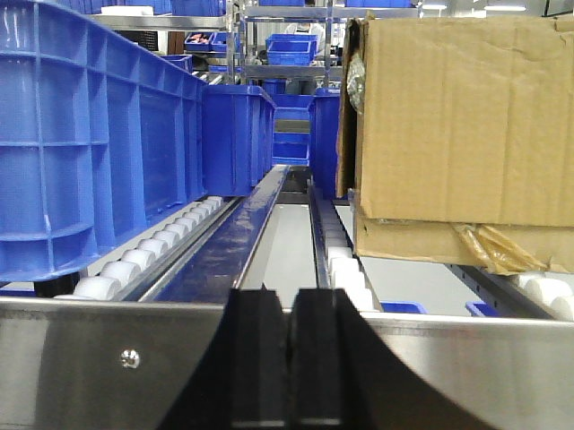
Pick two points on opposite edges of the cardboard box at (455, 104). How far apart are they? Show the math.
Physical size ≈ 19.4 cm
Endpoints: (455, 19), (455, 262)
Size in pixels = 262 − 19 = 243 px
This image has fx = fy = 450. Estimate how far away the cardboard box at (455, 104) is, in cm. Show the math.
Distance = focal length × physical size / size in pixels = 450 × 19.4 / 243 = 35.9 cm
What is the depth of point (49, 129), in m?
0.27
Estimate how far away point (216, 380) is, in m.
0.08
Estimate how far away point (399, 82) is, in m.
0.35
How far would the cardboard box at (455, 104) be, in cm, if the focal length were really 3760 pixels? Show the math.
Distance = focal length × physical size / size in pixels = 3760 × 19.4 / 243 = 300.2 cm
